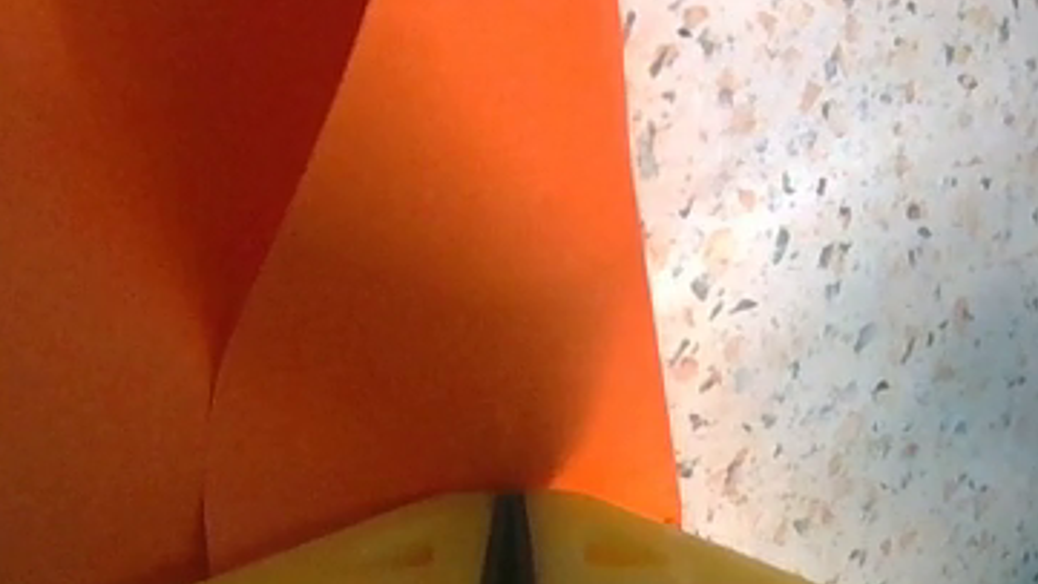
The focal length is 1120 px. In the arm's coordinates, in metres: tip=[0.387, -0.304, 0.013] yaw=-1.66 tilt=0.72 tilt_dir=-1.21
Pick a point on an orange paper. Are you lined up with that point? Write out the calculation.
Orange paper: pixel (110, 205)
Spot straight below the gripper: (500, 537)
Offset right in the image ≈ -0.031 m
Offset up in the image ≈ 0.034 m
Image right, in the arm's axes = (cos(yaw), sin(yaw)) = (cos(-1.66), sin(-1.66)) = (-0.089, -0.996)
Image up, in the arm's axes = (-sin(yaw), cos(yaw)) = (0.996, -0.089)
Move = offset right * image right + offset up * image up = -0.031 * (-0.089, -0.996) + 0.034 * (0.996, -0.089) = (0.037, 0.028) m
Target = tip + move = (0.387, -0.304) + (0.037, 0.028) = (0.424, -0.276) m
Length of the move = sqrt(0.037^2 + 0.028^2) = 0.046 m
Lined up (within 0.02 m)? 0.046 >= 0.02, so no
